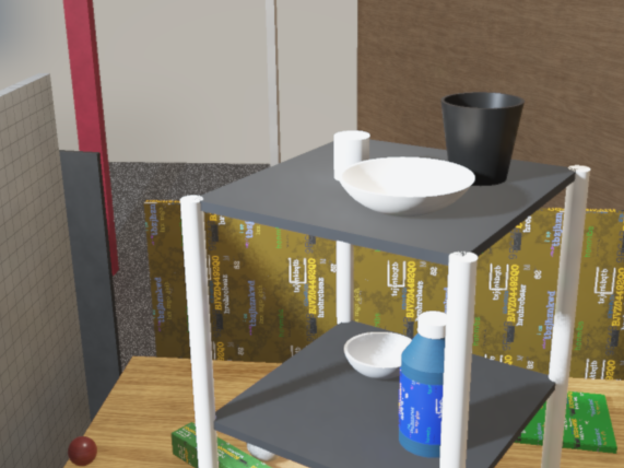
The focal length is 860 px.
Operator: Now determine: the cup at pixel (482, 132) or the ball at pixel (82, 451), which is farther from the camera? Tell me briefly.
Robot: The ball is the more distant one.
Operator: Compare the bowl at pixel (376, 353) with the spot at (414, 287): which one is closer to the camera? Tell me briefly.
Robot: The bowl at pixel (376, 353) is nearer the lens.
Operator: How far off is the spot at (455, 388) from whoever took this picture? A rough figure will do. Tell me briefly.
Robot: Its depth is about 0.70 m.
